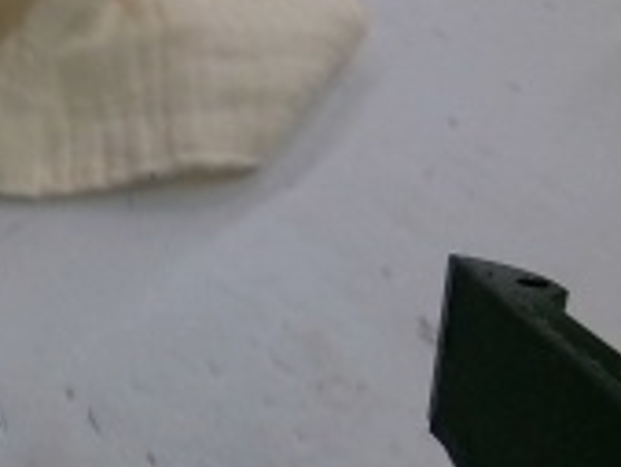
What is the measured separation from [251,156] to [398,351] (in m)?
0.068

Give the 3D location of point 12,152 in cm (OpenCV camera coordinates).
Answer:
(-8.4, -2.3, 21.5)

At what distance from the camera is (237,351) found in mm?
201

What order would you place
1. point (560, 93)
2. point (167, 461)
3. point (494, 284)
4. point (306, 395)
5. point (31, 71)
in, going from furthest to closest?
point (560, 93)
point (31, 71)
point (306, 395)
point (167, 461)
point (494, 284)

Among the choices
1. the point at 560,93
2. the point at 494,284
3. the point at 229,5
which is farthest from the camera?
the point at 560,93

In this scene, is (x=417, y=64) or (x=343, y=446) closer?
(x=343, y=446)

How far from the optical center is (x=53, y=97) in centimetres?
22.1

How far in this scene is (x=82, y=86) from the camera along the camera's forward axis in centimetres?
22.3

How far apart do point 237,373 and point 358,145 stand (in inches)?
3.64

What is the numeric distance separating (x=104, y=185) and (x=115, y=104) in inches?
0.93

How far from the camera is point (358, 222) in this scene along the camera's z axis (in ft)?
0.782

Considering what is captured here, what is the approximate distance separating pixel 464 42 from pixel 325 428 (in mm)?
165

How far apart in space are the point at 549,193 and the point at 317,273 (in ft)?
0.277

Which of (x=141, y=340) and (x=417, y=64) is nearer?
(x=141, y=340)

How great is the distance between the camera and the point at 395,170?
0.838 ft

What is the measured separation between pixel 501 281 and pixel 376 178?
0.151 metres

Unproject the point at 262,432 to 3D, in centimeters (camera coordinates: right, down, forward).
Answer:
(-1.2, 4.7, 19.0)

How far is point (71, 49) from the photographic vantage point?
225 millimetres

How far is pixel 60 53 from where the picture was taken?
0.736ft

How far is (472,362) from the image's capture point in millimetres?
103

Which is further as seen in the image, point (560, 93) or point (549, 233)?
point (560, 93)

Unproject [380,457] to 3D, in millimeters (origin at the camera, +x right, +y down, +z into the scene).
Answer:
(16, 53, 194)

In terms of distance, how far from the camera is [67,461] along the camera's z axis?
172 mm
